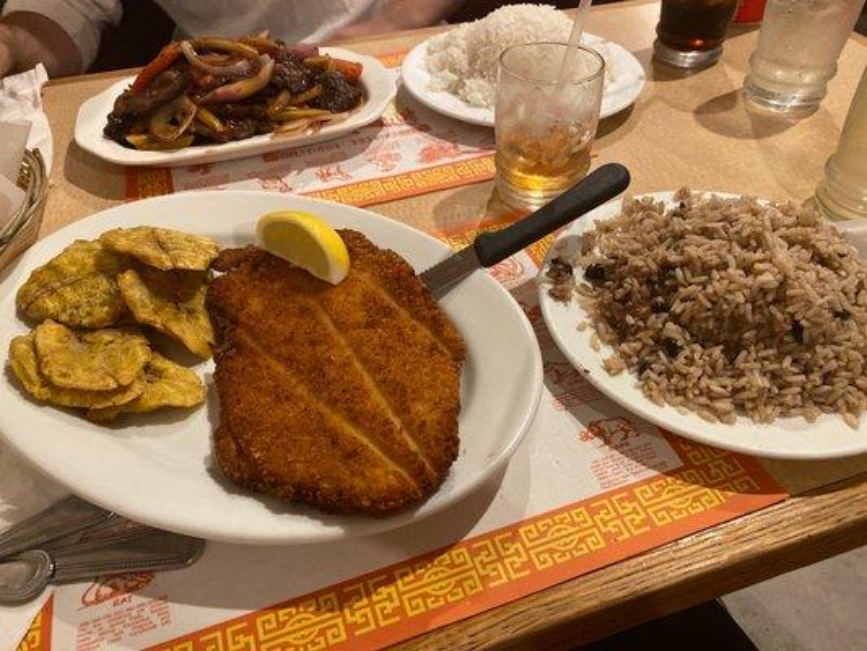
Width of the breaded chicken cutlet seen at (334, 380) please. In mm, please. My estimate is 144 millimetres.
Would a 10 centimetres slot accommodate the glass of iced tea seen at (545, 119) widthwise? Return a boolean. true
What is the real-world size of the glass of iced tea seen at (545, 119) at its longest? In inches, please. I'd say 4.6 inches.
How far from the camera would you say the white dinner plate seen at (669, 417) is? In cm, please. The depth is 55.3 centimetres.
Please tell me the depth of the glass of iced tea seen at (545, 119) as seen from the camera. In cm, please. Looks like 71.6 centimetres.
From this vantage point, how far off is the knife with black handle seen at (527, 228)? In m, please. It's 0.626 metres away.
